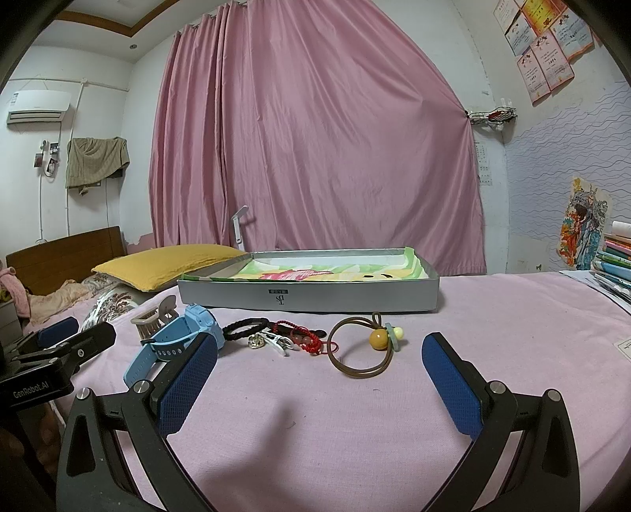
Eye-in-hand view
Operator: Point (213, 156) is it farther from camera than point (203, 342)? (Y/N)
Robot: Y
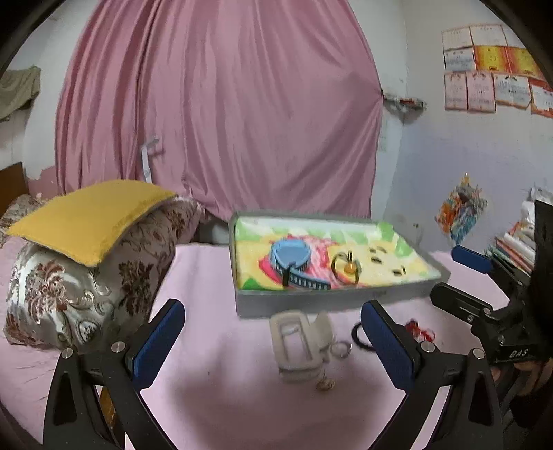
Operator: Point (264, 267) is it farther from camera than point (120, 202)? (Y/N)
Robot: N
